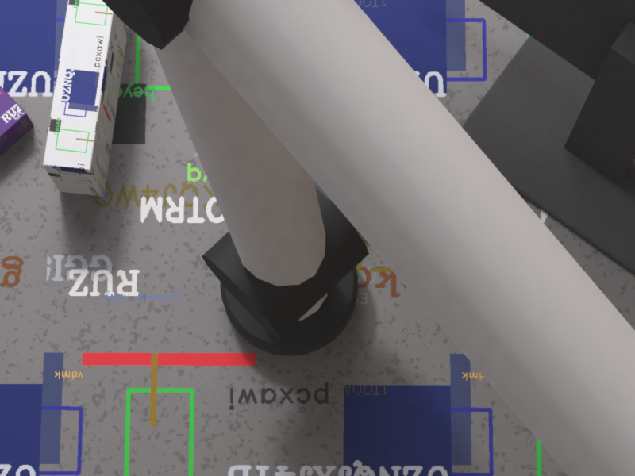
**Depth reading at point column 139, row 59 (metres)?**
1.58 meters

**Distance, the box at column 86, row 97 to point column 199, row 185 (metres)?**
0.14 meters

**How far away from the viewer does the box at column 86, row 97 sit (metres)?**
1.47 meters

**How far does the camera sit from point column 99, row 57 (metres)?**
1.48 meters

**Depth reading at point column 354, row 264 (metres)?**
1.38 meters

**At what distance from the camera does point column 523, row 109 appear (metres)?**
1.55 meters

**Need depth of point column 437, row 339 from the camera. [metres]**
1.52 meters

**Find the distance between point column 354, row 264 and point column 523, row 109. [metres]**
0.26 meters

